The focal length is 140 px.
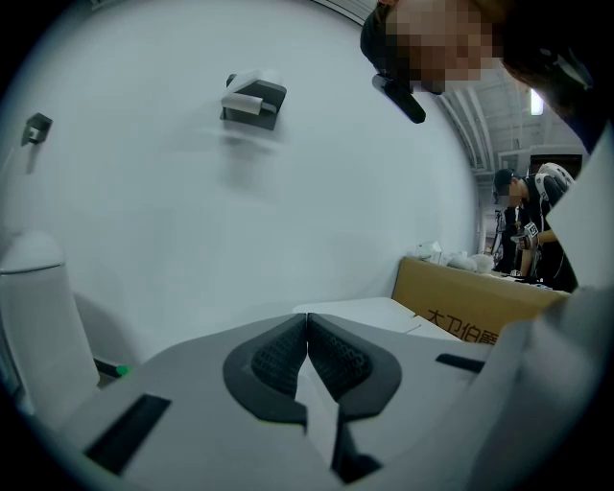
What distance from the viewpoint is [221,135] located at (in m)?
0.338

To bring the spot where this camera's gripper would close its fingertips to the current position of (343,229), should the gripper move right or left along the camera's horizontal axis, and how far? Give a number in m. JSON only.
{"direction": "right", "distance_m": 0.132}

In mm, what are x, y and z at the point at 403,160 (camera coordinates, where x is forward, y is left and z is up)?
(646, -526, 451)

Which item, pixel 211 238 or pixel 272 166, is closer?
pixel 211 238

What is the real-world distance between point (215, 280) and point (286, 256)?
9.16 inches

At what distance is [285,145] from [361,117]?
1.353 feet

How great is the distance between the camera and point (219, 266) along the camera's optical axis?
15.26 inches

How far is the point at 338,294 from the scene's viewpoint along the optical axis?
0.573 metres

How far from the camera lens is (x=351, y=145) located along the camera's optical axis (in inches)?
20.04

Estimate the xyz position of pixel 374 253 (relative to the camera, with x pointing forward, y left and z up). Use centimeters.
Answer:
(62.6, -30.7, -4.9)

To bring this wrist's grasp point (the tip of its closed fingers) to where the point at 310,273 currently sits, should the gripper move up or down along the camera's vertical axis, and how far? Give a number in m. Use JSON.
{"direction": "down", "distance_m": 0.057}

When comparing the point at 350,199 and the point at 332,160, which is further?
the point at 350,199

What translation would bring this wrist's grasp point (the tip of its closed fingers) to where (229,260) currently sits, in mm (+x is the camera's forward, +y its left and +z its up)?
(289, 237, 1)

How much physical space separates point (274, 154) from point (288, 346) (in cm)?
48.4

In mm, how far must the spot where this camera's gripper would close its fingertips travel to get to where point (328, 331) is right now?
29

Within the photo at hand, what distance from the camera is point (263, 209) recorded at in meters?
0.421

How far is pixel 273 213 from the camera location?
0.435m

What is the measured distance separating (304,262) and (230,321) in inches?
12.68

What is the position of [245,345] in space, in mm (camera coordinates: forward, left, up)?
(63, 32, -54)

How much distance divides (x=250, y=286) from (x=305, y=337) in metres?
0.381

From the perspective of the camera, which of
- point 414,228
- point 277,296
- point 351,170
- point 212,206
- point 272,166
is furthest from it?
point 414,228

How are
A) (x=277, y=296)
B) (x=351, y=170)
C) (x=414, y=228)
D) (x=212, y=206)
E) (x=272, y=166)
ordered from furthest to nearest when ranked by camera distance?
(x=414, y=228) > (x=351, y=170) > (x=277, y=296) > (x=272, y=166) > (x=212, y=206)

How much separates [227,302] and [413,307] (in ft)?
2.677

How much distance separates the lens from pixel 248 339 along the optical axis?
0.069 metres

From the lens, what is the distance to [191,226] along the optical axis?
0.344m

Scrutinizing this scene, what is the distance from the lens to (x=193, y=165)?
0.323 meters
